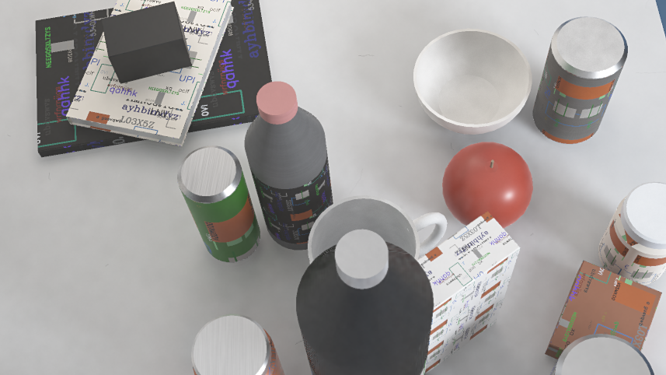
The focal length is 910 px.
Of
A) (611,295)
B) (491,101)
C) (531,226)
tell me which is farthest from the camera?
(491,101)

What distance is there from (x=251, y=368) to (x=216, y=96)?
35.7 centimetres

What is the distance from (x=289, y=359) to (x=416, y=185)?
8.16 inches

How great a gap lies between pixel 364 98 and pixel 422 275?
1.234ft

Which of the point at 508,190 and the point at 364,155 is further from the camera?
the point at 364,155

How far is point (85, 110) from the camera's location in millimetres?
905

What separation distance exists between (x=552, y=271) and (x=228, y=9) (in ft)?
1.40

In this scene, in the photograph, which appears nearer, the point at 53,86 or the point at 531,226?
the point at 531,226

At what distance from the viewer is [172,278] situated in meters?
0.85

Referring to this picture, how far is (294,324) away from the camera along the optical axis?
0.82 m

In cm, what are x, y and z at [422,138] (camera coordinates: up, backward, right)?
(4.9, -90.2, 8.8)

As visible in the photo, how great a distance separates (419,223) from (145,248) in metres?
0.27

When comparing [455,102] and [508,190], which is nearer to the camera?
[508,190]

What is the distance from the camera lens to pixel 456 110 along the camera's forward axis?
910 millimetres

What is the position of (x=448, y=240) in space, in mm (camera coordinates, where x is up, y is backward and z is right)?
(-38, -668, 85)

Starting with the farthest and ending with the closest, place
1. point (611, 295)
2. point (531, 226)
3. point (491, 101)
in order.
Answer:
1. point (491, 101)
2. point (531, 226)
3. point (611, 295)

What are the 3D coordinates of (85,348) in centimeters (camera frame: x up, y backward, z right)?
(-14.4, -82.2, -22.2)

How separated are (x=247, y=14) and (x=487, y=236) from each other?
16.69 inches

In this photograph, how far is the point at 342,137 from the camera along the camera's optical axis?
90.7 cm

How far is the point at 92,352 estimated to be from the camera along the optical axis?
819mm

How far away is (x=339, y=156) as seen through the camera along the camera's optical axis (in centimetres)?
89.7

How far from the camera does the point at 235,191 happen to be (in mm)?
741

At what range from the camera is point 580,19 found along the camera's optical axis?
808 mm
